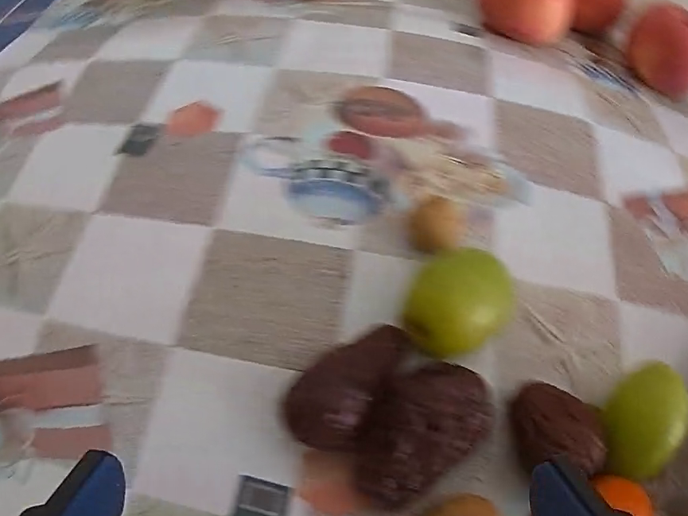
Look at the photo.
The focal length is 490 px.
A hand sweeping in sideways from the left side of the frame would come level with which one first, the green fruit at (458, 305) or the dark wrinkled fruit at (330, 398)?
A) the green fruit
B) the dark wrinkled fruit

B

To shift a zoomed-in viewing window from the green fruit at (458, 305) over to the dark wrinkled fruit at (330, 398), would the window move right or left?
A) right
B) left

B

